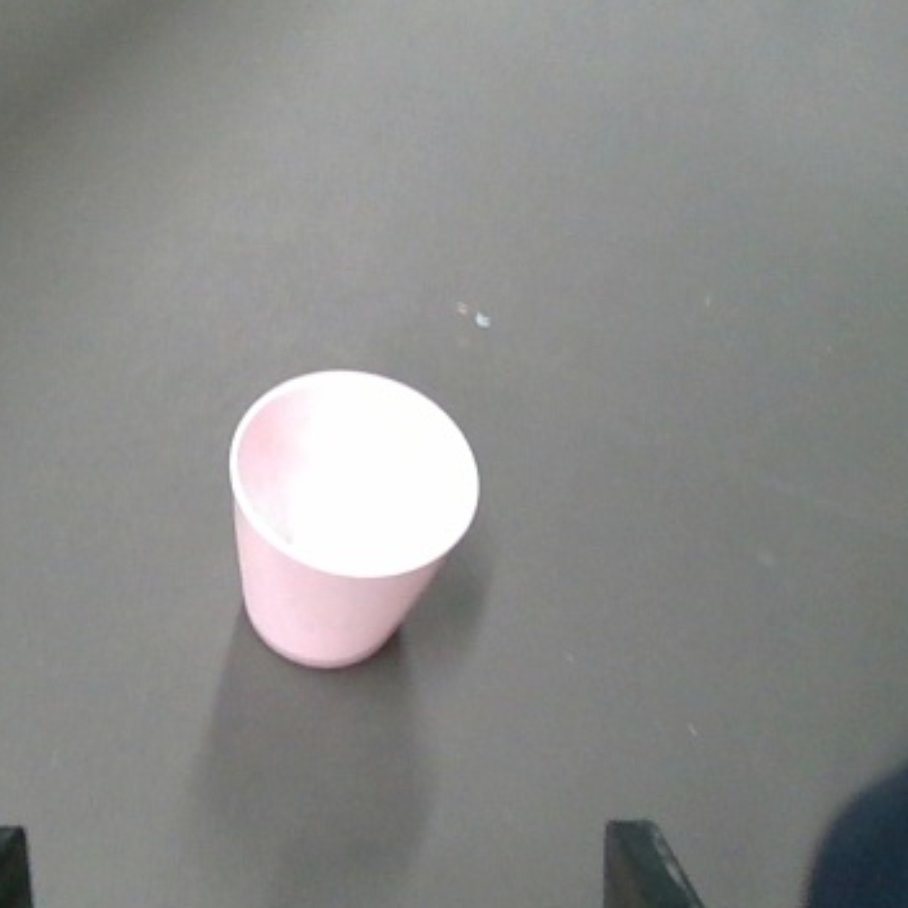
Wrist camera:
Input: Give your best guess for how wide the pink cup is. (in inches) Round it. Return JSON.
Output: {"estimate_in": 3}
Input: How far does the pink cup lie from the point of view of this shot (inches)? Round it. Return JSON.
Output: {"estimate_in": 14}
